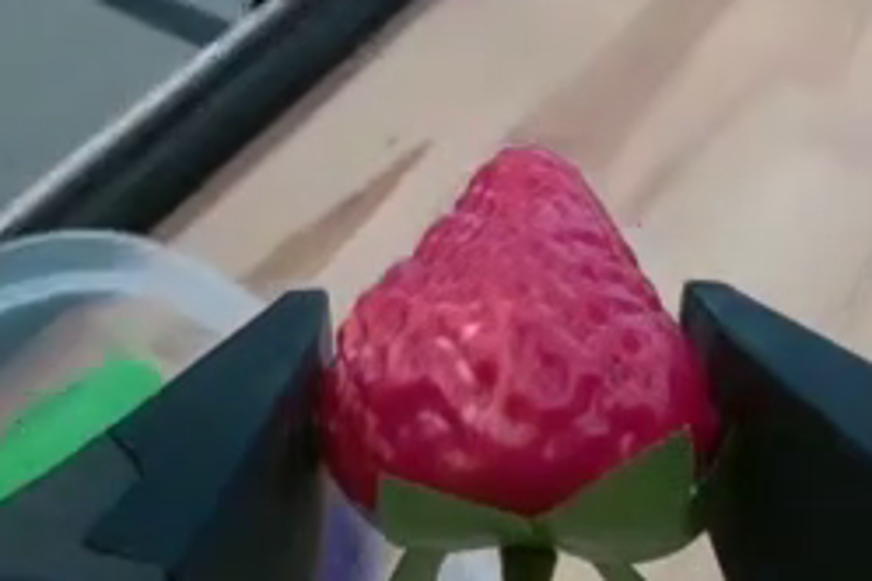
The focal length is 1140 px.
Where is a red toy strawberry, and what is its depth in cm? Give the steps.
Pixel: (520, 425)
Endpoints: (342, 483), (712, 408)
Apparent span = sqrt((712 - 342)^2 + (483 - 408)^2) = 378 px
True span: about 2.9 cm
Distance = focal length * true span / apparent span = 1140 * 2.9 / 378 = 8.7 cm
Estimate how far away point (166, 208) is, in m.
0.33
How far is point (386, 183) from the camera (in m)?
0.33
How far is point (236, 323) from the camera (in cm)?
23.8
